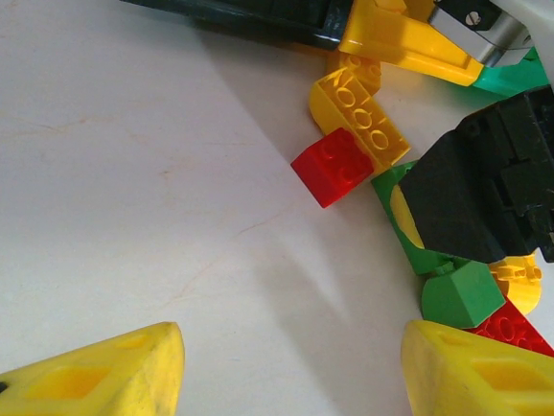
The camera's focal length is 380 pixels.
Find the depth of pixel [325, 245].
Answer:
202 mm.
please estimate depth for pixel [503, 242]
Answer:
152 mm.
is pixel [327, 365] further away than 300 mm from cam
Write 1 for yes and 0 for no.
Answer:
0
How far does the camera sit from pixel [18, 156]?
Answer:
154 mm.
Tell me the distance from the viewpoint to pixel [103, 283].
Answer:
151 mm.
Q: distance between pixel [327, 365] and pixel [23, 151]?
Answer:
163 mm.
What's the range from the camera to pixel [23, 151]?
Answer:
155 mm.
